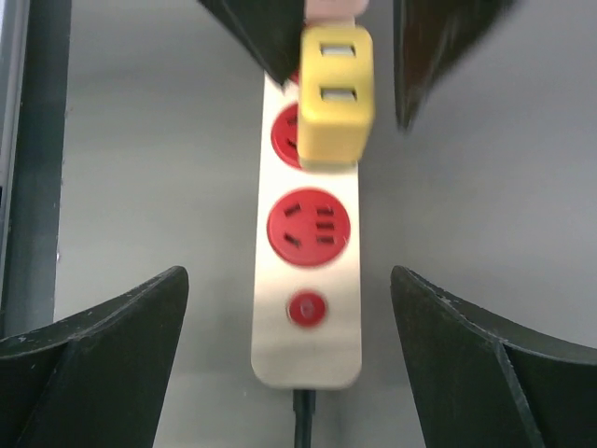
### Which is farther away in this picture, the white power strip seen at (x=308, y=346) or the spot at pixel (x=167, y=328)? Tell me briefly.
The white power strip seen at (x=308, y=346).

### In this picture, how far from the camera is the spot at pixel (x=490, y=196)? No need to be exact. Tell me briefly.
It's roughly 198mm from the lens.

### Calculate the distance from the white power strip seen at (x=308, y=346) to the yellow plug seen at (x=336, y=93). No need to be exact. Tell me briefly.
My estimate is 97mm.

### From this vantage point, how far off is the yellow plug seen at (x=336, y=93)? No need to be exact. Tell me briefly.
The yellow plug seen at (x=336, y=93) sits about 127mm away.

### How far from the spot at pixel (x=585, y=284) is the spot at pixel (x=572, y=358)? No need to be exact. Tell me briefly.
Roughly 160mm.

